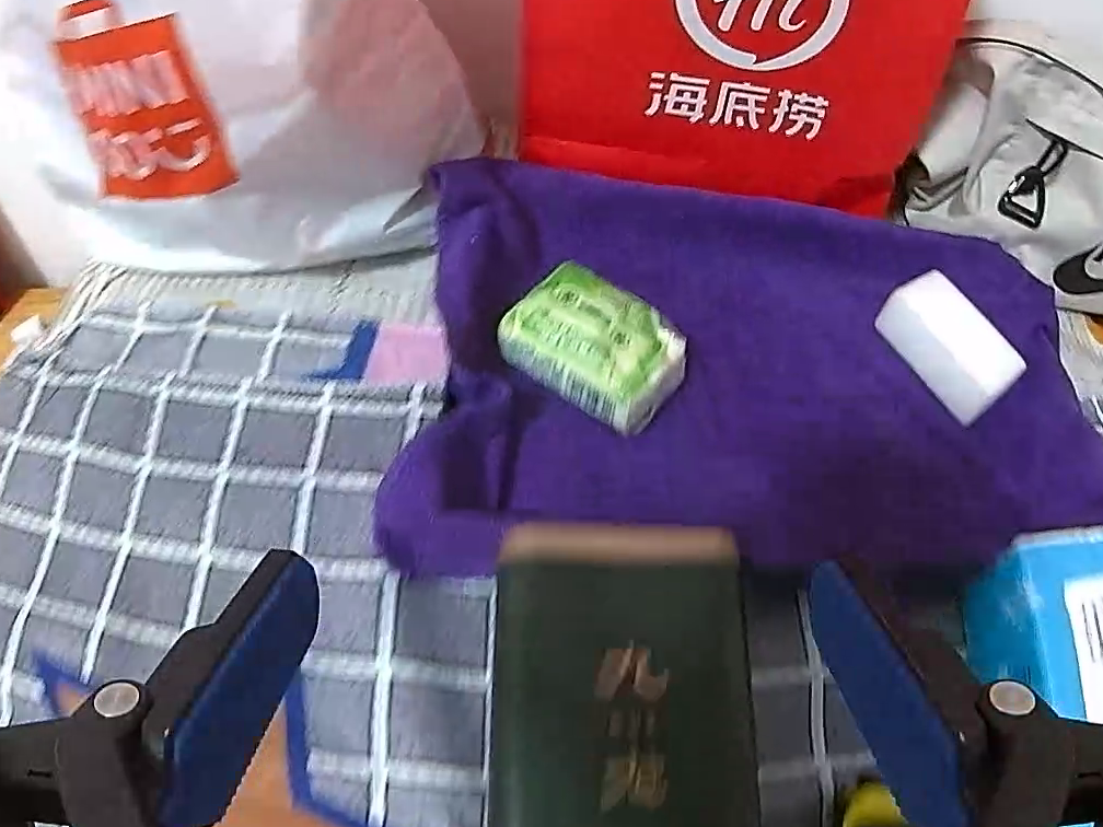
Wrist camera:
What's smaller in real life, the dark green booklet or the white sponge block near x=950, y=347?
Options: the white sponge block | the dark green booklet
the white sponge block
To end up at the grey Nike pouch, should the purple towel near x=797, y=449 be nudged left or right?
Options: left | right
right
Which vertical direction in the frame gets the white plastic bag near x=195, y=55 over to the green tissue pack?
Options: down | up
down
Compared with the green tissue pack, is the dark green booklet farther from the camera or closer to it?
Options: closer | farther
closer
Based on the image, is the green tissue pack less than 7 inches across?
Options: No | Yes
Yes
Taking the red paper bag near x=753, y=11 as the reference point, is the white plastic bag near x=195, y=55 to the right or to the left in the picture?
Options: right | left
left
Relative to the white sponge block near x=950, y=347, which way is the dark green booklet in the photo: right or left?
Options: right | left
left
